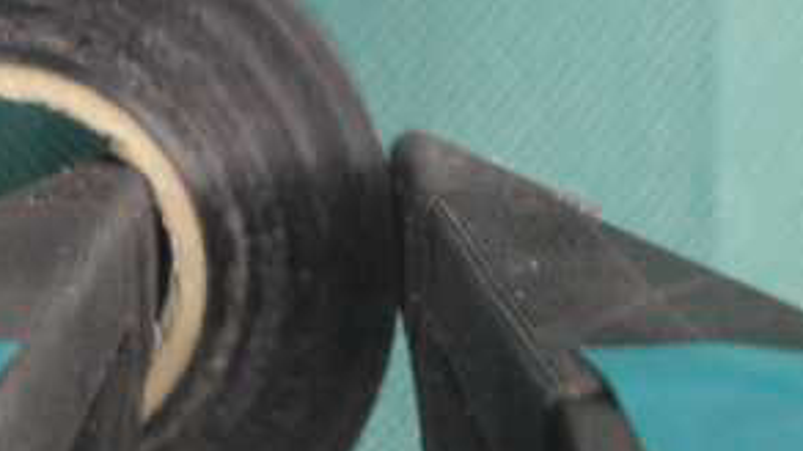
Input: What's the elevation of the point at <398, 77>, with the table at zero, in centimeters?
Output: ~0.0 centimeters
